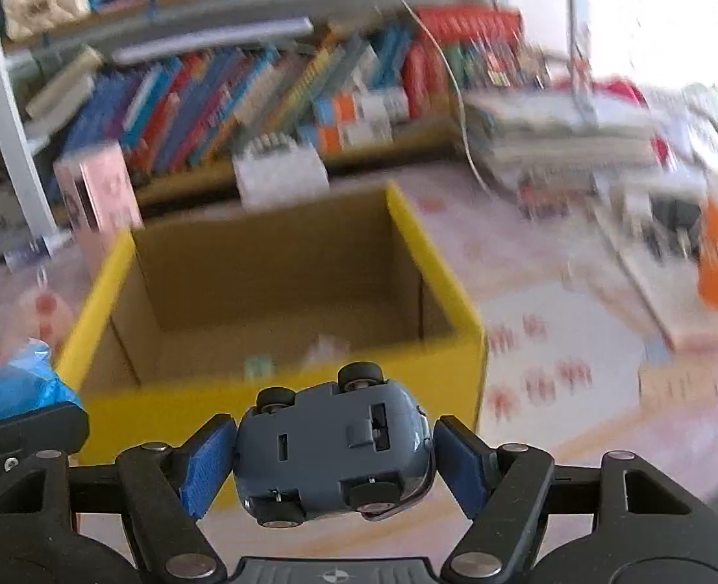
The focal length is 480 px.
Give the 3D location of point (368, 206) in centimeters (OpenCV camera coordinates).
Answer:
(0.8, -7.4, 41.6)

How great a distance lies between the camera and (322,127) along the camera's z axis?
0.730 meters

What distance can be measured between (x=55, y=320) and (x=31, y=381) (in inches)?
12.21

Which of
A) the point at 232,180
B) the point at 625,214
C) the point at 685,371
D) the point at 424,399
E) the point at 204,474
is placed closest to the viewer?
the point at 204,474

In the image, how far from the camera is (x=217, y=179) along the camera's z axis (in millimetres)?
717

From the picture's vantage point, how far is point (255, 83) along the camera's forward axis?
0.712m

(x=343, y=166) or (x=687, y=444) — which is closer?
(x=687, y=444)

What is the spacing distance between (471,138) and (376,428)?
1.955 feet

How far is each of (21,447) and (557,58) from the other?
0.944 meters

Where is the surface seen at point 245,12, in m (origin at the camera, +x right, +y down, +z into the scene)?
(-0.185, -0.477, 0.712)

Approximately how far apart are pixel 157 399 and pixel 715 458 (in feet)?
1.276

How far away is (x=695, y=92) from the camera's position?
3.636 ft

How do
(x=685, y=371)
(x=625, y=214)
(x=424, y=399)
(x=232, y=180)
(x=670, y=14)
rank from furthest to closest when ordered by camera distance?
(x=670, y=14) > (x=232, y=180) > (x=625, y=214) > (x=685, y=371) > (x=424, y=399)

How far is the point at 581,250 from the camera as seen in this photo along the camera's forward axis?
51.9cm

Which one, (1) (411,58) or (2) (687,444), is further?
(1) (411,58)

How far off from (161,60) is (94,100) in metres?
0.125

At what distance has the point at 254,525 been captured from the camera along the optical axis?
278 millimetres

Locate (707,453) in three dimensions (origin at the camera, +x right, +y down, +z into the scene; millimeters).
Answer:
(273, 121, 291)

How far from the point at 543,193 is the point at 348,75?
0.368m

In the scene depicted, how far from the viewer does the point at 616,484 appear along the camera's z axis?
74 mm

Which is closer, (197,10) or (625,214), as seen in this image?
(625,214)

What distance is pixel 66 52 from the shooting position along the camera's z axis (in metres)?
0.726

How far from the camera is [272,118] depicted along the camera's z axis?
29.43 inches
